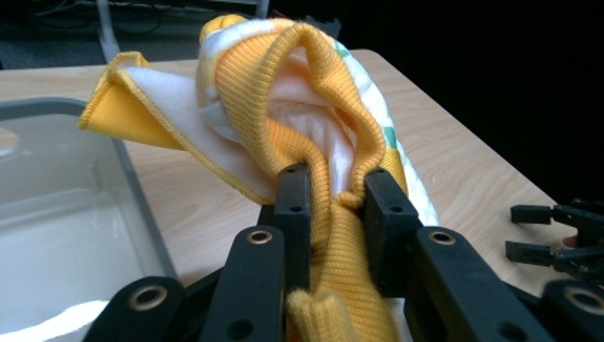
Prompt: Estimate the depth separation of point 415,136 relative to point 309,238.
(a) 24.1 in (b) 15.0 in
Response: b

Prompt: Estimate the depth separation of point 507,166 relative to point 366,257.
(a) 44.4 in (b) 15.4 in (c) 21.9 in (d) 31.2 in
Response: b

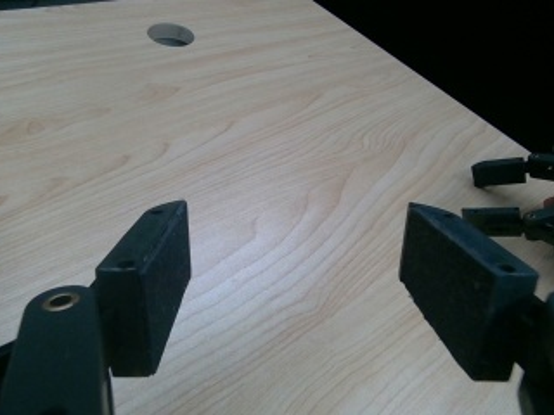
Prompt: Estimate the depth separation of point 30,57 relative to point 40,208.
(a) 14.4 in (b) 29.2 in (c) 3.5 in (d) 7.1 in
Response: c

